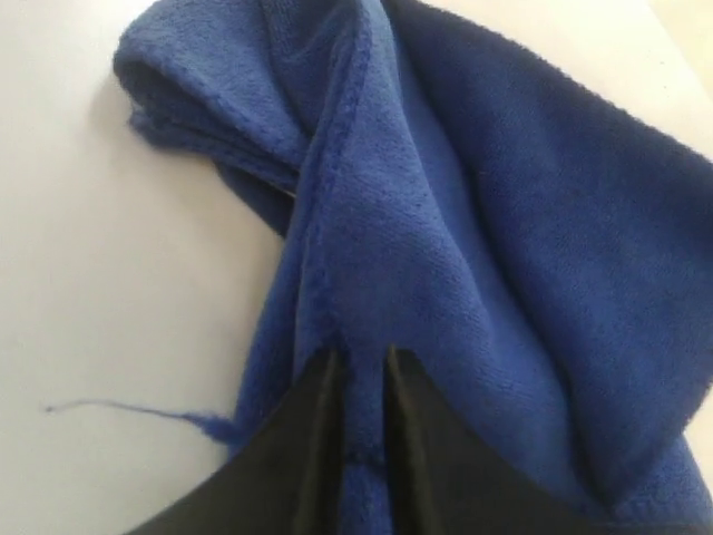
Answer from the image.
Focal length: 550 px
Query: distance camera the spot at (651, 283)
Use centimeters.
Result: 16.2 centimeters
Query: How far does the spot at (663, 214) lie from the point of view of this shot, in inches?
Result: 6.4 inches
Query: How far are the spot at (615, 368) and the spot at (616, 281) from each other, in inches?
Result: 1.0 inches
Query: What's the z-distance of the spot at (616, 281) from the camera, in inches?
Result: 6.5 inches
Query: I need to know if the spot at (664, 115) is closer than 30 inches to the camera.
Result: Yes
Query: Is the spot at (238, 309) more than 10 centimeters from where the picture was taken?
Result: Yes
